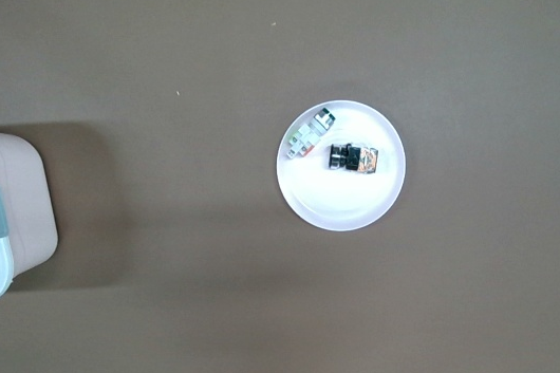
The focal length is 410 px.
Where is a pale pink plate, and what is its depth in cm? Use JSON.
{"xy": [341, 208], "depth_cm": 61.4}
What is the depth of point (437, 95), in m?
0.575
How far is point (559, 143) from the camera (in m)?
0.582
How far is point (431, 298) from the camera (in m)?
0.641
